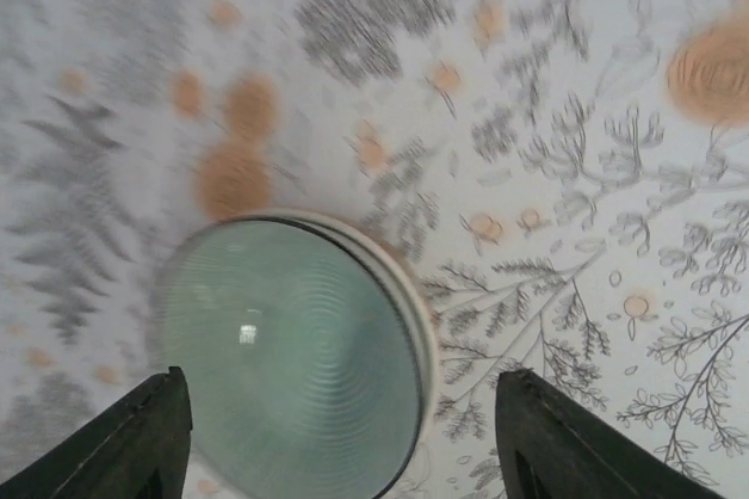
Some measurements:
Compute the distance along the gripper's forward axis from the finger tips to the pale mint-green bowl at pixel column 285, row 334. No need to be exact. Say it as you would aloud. Eleven centimetres
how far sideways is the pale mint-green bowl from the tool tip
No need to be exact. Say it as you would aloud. Left: two centimetres
